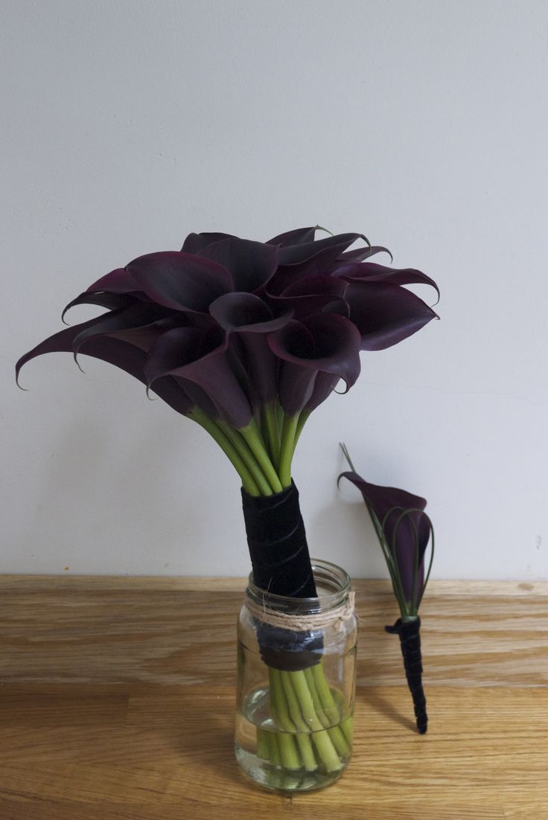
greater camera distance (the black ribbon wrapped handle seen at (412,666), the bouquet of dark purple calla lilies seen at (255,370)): The black ribbon wrapped handle.
